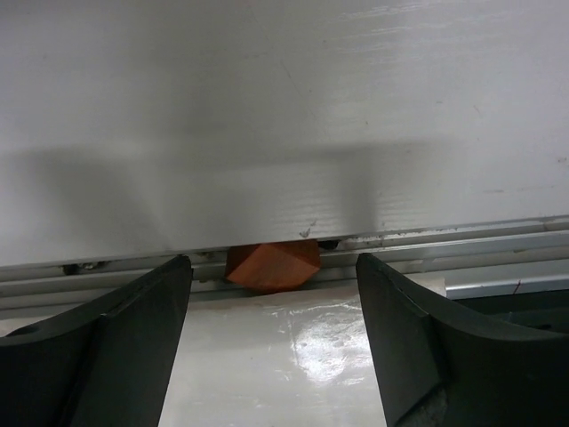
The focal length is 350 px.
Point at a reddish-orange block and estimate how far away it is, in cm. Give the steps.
Pixel: (265, 267)
Endpoints: (226, 271), (320, 263)
Size in the image = sqrt((320 - 226)^2 + (271 - 263)^2) = 94 px
Physical size ≈ 4.0 cm
Distance = focal length * physical size / size in the image = 350 * 4.0 / 94 = 14.9 cm
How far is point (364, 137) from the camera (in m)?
0.102
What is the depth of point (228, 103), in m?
0.094
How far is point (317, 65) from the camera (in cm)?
8.8
